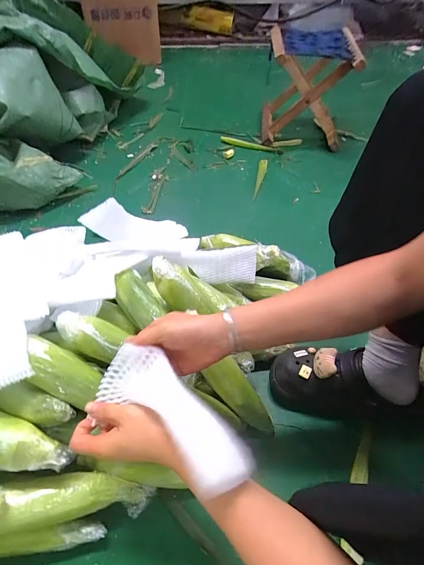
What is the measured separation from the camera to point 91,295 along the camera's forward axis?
1.594 feet

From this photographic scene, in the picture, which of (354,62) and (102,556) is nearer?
(102,556)

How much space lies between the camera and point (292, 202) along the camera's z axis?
3.065 ft

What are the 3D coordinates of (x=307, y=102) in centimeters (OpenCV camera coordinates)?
(30.1, -55.5, 104.9)

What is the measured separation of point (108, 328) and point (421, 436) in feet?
1.79

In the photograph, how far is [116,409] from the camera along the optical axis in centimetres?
32.6

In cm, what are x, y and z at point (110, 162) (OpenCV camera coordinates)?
(-33.3, -38.1, 107.4)

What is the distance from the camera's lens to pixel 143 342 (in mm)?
371

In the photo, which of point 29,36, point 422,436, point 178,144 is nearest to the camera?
point 422,436

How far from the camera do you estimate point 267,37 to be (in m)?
1.88

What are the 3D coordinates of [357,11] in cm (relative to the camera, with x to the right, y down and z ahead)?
(74.3, -135.7, 174.9)

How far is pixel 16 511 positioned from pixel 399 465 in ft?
1.86

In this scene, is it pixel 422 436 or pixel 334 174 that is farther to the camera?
pixel 334 174

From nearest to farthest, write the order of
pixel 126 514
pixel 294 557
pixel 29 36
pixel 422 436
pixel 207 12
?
pixel 294 557
pixel 126 514
pixel 422 436
pixel 29 36
pixel 207 12

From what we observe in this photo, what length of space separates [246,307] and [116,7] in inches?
64.92

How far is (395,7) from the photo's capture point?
1929 millimetres

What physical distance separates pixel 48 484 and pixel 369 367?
1.614 ft

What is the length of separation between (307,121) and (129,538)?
129.2 cm

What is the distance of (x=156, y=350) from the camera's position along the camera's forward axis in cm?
36.2

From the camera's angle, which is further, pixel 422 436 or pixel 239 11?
pixel 239 11

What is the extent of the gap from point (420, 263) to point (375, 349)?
0.675 feet

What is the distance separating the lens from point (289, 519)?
9.84 inches

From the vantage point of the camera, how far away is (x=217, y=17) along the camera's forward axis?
1814 mm
